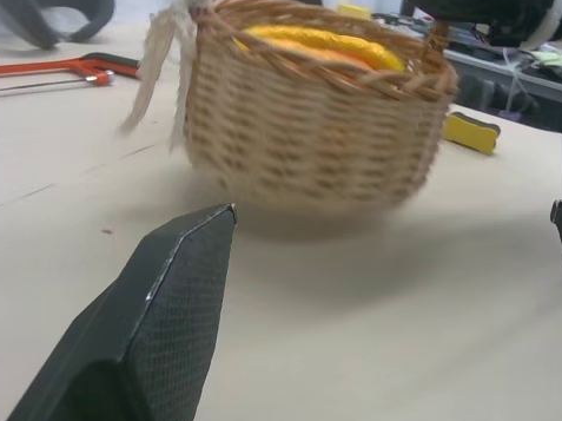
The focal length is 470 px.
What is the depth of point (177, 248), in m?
0.071
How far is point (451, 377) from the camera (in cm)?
26.1
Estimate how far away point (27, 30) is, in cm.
61.8
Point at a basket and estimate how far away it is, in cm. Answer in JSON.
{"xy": [293, 130], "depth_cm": 27.9}
